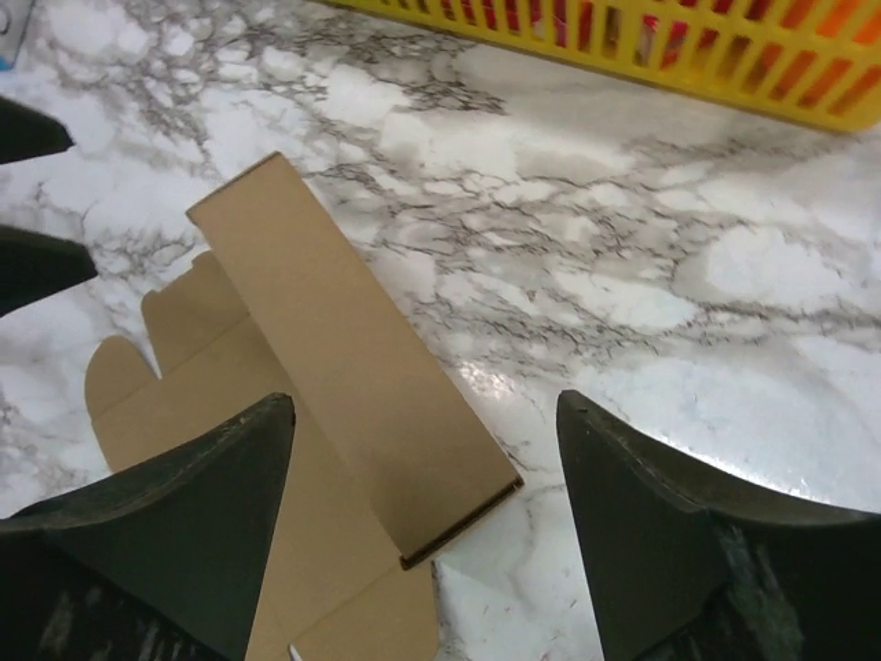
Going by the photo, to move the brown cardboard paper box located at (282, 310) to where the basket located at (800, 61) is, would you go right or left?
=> Right
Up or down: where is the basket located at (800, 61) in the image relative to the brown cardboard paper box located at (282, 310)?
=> Up
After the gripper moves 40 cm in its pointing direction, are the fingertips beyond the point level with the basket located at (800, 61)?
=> Yes
